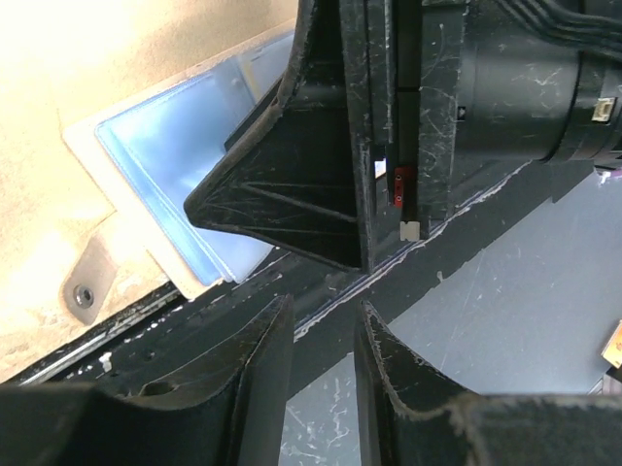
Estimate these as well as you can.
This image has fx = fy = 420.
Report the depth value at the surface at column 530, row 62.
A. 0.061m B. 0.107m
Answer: B. 0.107m
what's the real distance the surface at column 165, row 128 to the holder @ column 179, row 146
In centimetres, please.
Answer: 1.0cm
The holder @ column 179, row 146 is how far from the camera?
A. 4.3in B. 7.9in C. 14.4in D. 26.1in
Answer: B. 7.9in
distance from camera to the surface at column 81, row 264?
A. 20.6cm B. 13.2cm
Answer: A. 20.6cm
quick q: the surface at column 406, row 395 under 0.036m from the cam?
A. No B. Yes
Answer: A. No
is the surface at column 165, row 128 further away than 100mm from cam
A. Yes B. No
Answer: A. Yes
